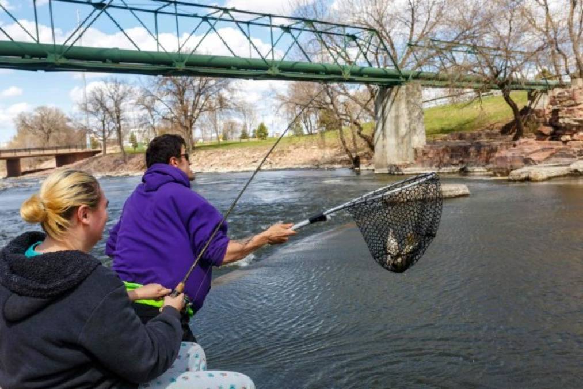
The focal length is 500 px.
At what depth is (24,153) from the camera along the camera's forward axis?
7056 centimetres

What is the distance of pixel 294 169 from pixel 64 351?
143ft

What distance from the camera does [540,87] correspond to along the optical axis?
3872cm

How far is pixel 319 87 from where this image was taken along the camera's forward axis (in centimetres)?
4028

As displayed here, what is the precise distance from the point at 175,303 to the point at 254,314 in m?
3.43

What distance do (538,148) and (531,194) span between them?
9.68 meters

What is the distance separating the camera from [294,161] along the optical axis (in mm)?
50156

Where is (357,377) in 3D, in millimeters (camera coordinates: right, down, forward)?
(550, 1517, 4129)

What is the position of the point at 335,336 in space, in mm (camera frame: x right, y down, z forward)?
(444, 1443, 5039)

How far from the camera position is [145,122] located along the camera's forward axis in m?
64.1

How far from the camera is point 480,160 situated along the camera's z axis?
28828 millimetres

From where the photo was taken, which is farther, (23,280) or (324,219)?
(324,219)

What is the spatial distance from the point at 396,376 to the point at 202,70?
25.4 metres

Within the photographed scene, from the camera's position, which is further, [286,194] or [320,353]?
[286,194]

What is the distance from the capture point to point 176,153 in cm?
336

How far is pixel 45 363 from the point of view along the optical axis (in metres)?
2.00

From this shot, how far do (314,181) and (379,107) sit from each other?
13.0 m

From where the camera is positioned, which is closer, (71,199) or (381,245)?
(71,199)

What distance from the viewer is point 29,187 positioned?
41.6 meters

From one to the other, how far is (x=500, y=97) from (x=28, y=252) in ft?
174

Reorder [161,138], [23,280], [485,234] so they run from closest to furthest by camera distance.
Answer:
[23,280] → [161,138] → [485,234]

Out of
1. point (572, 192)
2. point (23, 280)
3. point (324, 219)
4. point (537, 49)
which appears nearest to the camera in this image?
point (23, 280)

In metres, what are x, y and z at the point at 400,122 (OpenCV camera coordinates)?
(8.10, -5.33, 36.78)
